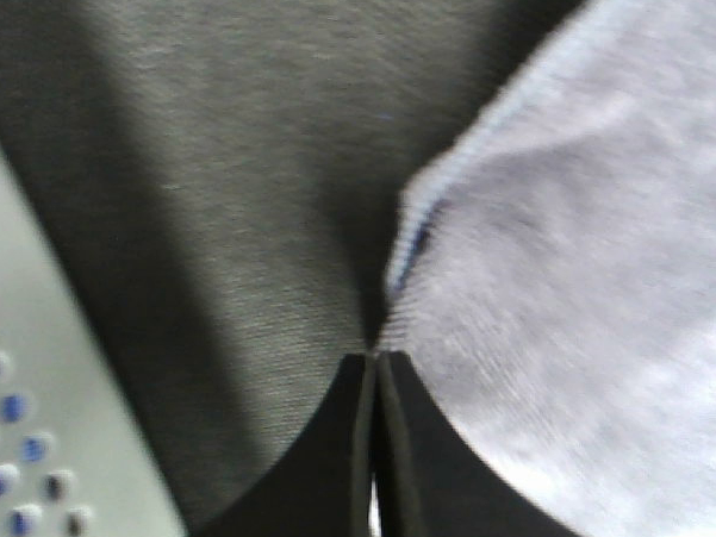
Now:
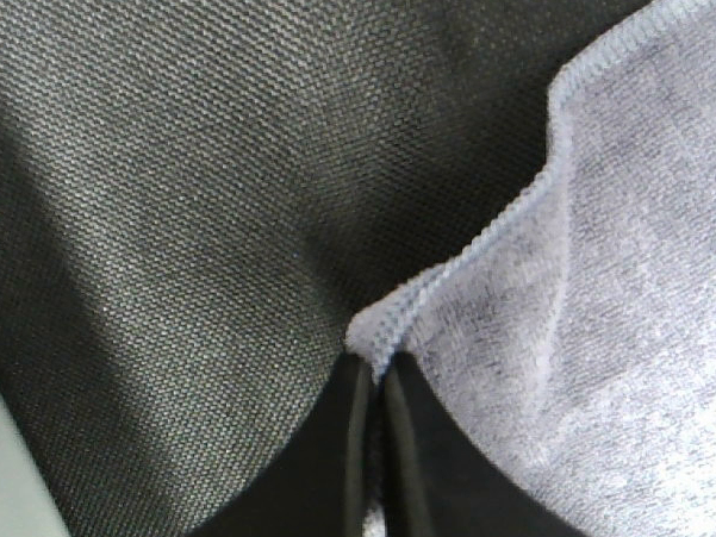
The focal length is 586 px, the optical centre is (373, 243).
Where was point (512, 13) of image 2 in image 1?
out of view
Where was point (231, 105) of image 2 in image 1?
out of view
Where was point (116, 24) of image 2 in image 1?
out of view
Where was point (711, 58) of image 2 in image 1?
out of view
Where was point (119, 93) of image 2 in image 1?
out of view
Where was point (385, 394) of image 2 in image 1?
on the gripper
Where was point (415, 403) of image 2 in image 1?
on the gripper
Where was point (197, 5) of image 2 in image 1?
out of view
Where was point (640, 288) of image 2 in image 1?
out of view
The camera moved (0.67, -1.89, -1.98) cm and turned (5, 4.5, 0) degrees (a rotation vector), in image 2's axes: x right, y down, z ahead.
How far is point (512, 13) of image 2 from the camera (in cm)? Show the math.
Same point in image 1: out of view, so can't triangulate
Estimated depth: about 12.8 cm
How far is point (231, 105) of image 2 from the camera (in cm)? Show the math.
Same point in image 1: out of view, so can't triangulate
Estimated depth: about 13.9 cm
